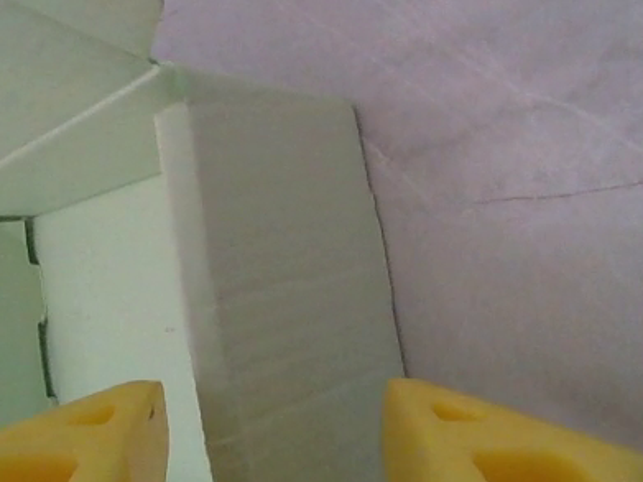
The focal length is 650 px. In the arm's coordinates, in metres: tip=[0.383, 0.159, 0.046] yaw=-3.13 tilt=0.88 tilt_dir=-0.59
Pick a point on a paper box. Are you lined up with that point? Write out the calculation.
Paper box: pixel (132, 217)
Going straight down, the gripper lands at: (272, 413)
Gap right in the image: about -0.082 m
Gap up in the image: about 0.023 m
Image right, in the arm's axes = (cos(yaw), sin(yaw)) = (cos(-3.13), sin(-3.13)) = (-1.000, -0.012)
Image up, in the arm's axes = (-sin(yaw), cos(yaw)) = (0.012, -1.000)
Move = gap right * image right + gap up * image up = -0.082 * (-1.000, -0.012) + 0.023 * (0.012, -1.000) = (0.082, -0.022) m
Target = tip + move = (0.383, 0.159) + (0.082, -0.022) = (0.465, 0.137) m
Length of the move = sqrt(0.082^2 + (-0.022)^2) = 0.085 m
Lined up (within 0.02 m)? 0.085 >= 0.02, so no
